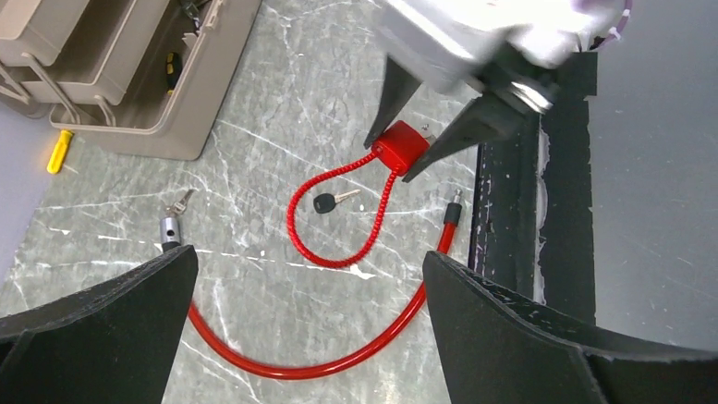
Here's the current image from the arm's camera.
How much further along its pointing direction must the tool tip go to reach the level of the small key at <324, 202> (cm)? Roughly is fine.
26 centimetres
